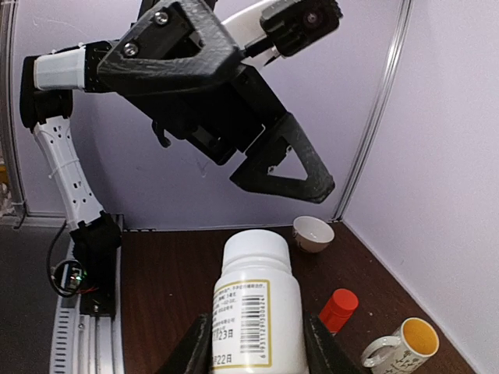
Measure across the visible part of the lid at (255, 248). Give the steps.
Actual span ≈ 2.5 cm
Opposite edges: (224, 250), (287, 247)
Apparent span = √((287 − 224)² + (250 − 247)²) = 63 px
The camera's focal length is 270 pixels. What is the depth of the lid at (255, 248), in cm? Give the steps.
Distance = focal length × actual span / apparent span = 270 × 2.5 / 63 = 10.7 cm
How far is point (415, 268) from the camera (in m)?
0.632
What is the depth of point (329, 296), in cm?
56.6
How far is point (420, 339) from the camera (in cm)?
36.7
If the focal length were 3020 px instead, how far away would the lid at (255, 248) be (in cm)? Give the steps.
Distance = focal length × actual span / apparent span = 3020 × 2.5 / 63 = 119.8 cm
